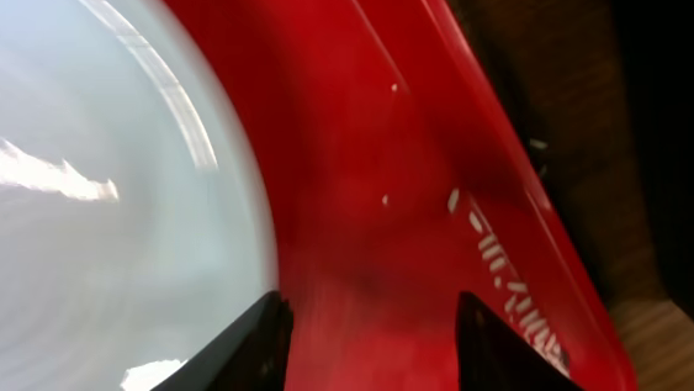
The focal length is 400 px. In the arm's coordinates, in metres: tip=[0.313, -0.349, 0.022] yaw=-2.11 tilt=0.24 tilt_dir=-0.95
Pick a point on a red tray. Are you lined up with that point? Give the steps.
Red tray: pixel (412, 210)
Where the gripper would land: (361, 259)
Error right in the picture ≈ 0.015 m
Error up in the picture ≈ 0.016 m
Picture right, in the arm's axes = (cos(yaw), sin(yaw)) = (cos(-2.11), sin(-2.11)) = (-0.513, -0.858)
Picture up, in the arm's axes = (-sin(yaw), cos(yaw)) = (0.858, -0.513)
Move = error right × picture right + error up × picture up = 0.015 × (-0.513, -0.858) + 0.016 × (0.858, -0.513) = (0.006, -0.021) m
Goal = tip + move = (0.313, -0.349) + (0.006, -0.021) = (0.319, -0.370) m
Distance to move = √(0.006² + (-0.021)²) = 0.022 m
Lined up (within 0.02 m)? 0.022 ≥ 0.02, so no
